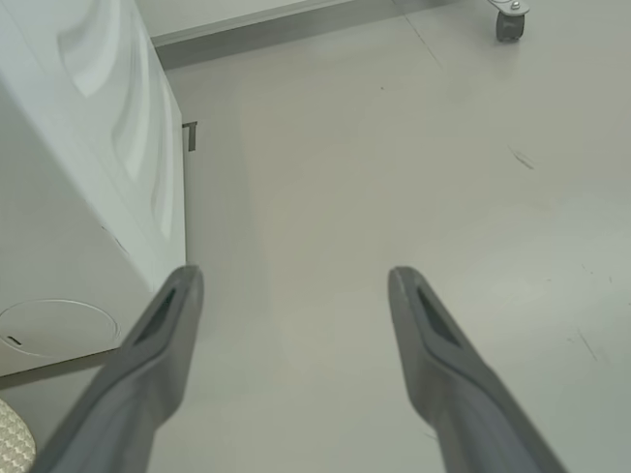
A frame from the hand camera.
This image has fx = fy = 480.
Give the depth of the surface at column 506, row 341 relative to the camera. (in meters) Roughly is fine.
0.49

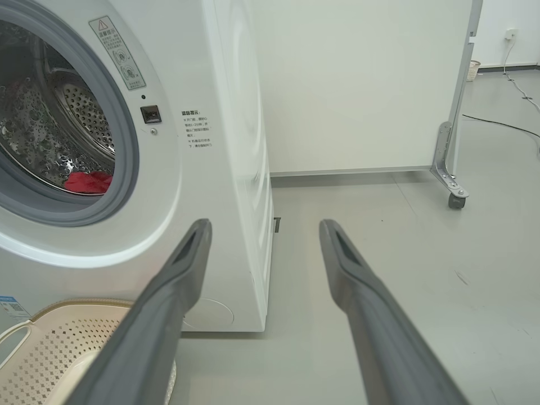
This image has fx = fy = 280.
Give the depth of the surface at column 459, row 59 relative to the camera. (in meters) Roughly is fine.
0.82

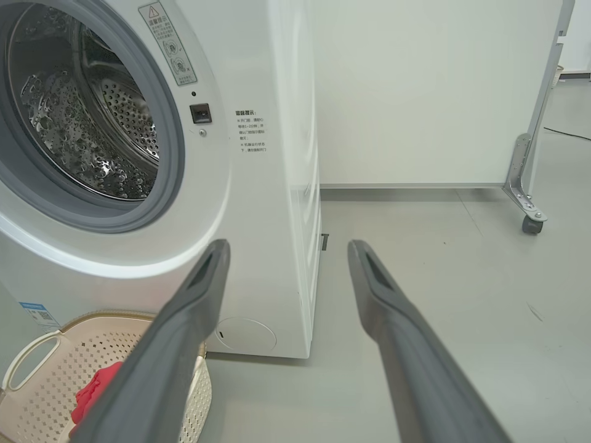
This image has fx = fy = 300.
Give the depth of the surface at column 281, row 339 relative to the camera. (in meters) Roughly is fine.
0.52

